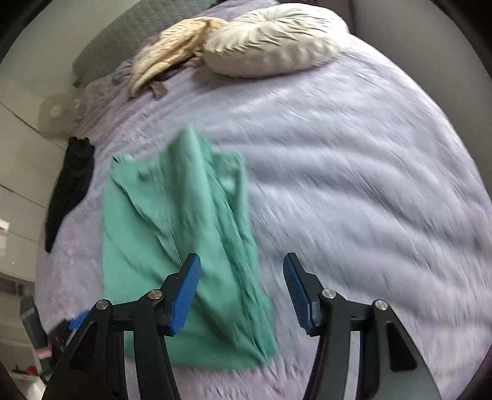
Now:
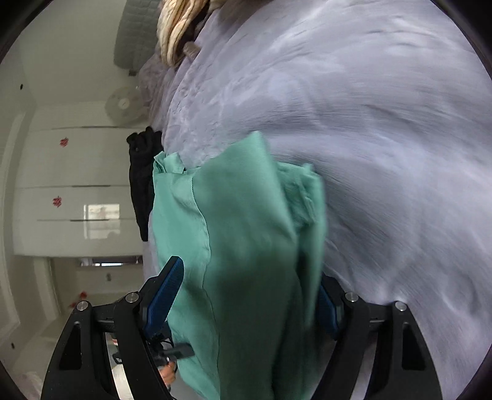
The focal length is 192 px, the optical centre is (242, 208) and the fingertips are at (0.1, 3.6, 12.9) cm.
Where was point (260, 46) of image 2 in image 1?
[223, 108]
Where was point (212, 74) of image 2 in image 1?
[180, 112]
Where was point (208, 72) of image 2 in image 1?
[175, 110]
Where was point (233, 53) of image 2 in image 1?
[202, 105]
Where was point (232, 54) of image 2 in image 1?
[201, 105]
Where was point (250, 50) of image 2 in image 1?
[215, 107]
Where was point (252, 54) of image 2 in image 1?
[217, 110]
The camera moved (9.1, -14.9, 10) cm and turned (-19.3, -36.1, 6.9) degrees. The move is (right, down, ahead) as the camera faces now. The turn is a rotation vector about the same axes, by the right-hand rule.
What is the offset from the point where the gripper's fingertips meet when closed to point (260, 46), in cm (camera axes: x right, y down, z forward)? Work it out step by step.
Match in image 1: (223, 108)
Lens distortion: too large to triangulate
Depth by eye ≈ 11.4 cm
Right of the camera ≈ 1.5 cm
Down from the camera ≈ -13.2 cm
From the fingertips = (right, down, depth) - fingertips = (1.5, -13.2, 11.4) - (0.1, 3.6, 12.9) = (1.4, -16.8, -1.5) cm
If I closed now, would that point be between the fingertips? no
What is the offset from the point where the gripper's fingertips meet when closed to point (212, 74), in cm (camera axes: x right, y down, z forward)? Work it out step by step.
Match in image 1: (180, 112)
Lens distortion: too large to triangulate
Depth by eye ≈ 20.9 cm
Right of the camera ≈ -4.0 cm
Down from the camera ≈ -18.1 cm
From the fingertips = (right, down, depth) - fingertips = (-4.0, -18.1, 20.9) - (0.1, 3.6, 12.9) = (-4.1, -21.7, 8.0) cm
If I closed now, would that point be between the fingertips? no
